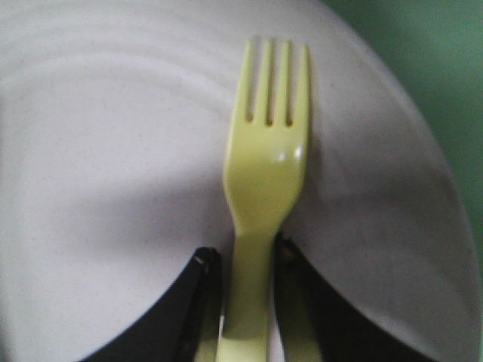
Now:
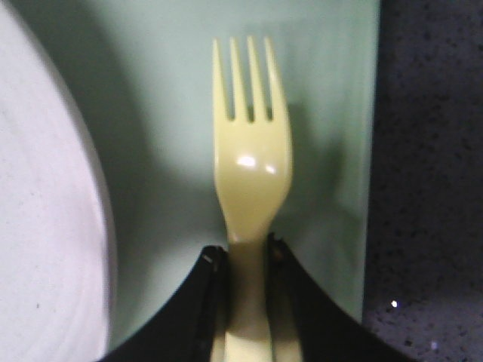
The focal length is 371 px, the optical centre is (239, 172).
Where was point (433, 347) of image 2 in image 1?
out of view
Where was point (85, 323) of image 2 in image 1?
out of view
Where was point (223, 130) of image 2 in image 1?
moved
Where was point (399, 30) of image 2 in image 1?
out of view
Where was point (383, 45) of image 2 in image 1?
out of view
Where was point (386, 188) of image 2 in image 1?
out of view
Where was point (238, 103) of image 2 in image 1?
moved
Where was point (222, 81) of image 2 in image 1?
moved
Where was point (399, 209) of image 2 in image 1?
out of view
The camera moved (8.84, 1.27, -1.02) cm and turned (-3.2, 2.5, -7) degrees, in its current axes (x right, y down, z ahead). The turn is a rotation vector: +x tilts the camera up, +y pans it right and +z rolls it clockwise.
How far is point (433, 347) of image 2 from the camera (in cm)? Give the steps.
In image 1: out of view, so can't triangulate
Depth ≈ 13.2 cm
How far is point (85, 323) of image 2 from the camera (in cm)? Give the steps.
In image 1: out of view, so can't triangulate
Depth ≈ 12.8 cm
